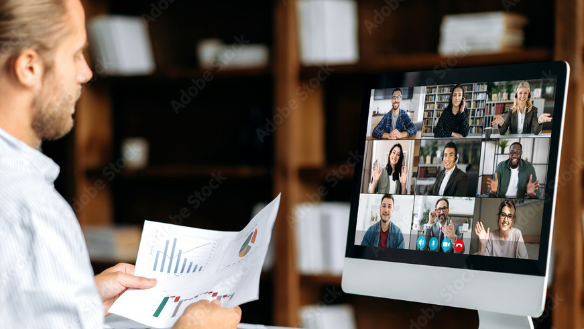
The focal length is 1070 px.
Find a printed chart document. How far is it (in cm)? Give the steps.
Location: (196, 268)
Opposite edges: (109, 310), (270, 235)
Span in pixels = √((270 - 109)² + (310 - 235)²) = 178 px
Actual span ≈ 29.7 cm
Depth = focal length × actual span / span in pixels = 1070 × 29.7 / 178 = 178.5 cm
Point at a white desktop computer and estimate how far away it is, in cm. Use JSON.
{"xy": [458, 197], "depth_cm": 176.0}
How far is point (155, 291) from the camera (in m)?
1.779
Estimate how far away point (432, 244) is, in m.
1.786
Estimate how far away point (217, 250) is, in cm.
180.5
